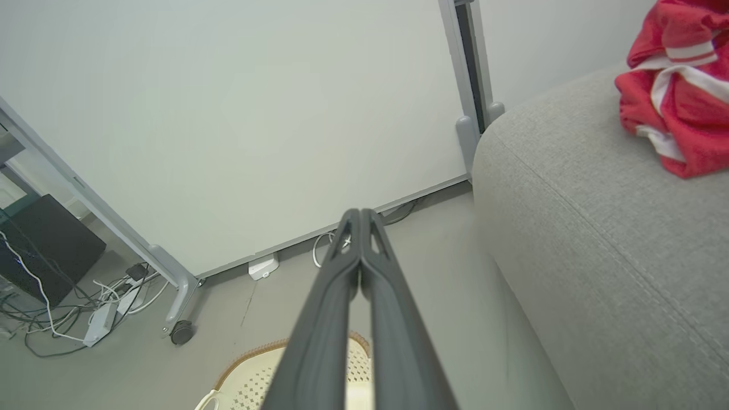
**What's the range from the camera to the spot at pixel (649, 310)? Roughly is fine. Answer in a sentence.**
The spot at pixel (649, 310) has a depth from the camera of 17cm.

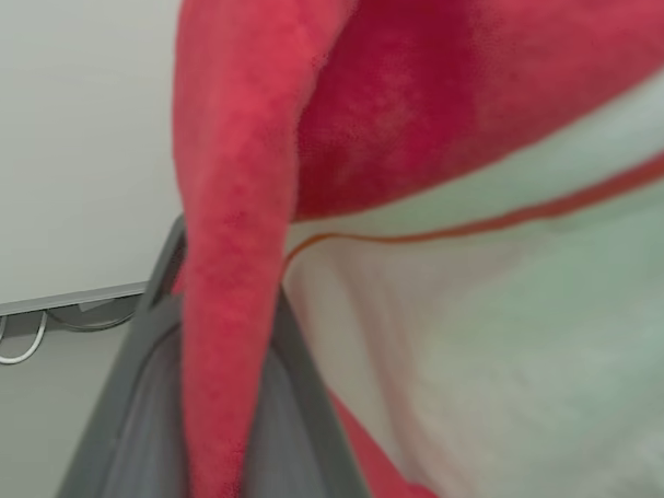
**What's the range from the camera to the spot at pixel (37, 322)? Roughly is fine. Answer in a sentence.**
The spot at pixel (37, 322) has a depth from the camera of 74cm.

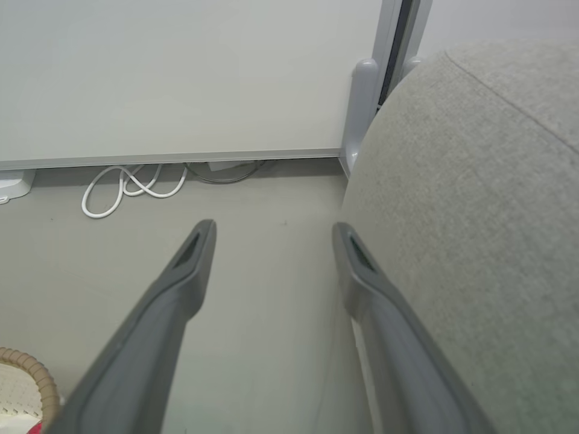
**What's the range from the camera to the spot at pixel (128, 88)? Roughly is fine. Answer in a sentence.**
The spot at pixel (128, 88) has a depth from the camera of 45cm.

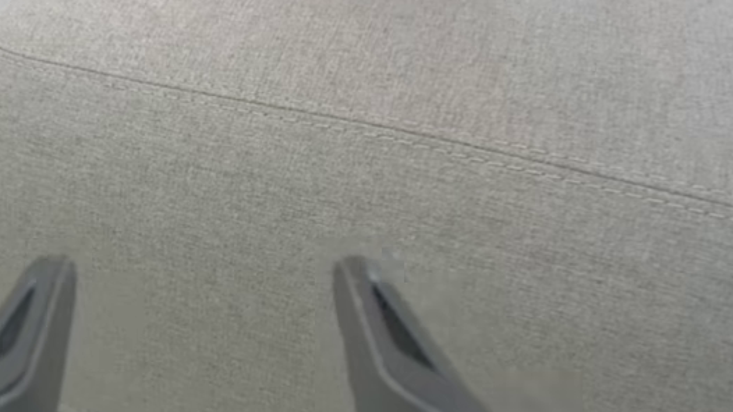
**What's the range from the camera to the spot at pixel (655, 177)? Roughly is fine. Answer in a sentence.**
The spot at pixel (655, 177) has a depth from the camera of 27cm.

